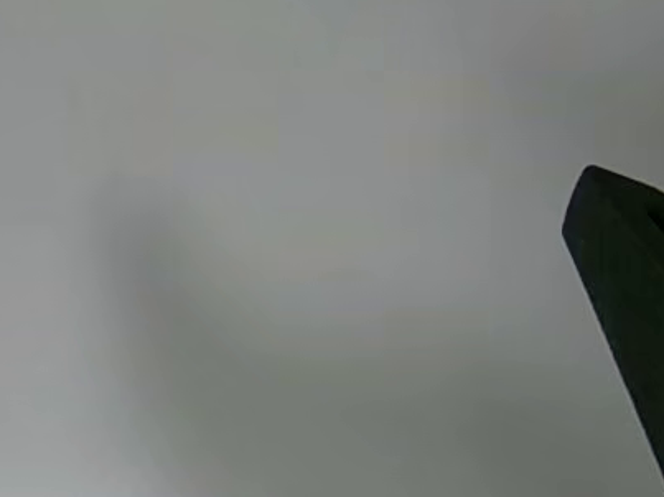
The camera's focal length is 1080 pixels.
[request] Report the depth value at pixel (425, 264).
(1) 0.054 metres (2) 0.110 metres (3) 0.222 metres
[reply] (3)
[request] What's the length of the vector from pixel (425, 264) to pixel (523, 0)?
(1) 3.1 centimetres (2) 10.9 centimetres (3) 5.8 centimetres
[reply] (3)
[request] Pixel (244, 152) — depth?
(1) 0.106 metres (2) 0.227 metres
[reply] (2)
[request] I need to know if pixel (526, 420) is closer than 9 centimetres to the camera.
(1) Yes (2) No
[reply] (2)
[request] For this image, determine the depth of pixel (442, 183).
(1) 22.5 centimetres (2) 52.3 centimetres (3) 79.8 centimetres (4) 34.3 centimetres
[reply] (1)
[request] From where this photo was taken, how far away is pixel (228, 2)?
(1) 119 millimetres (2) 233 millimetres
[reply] (2)
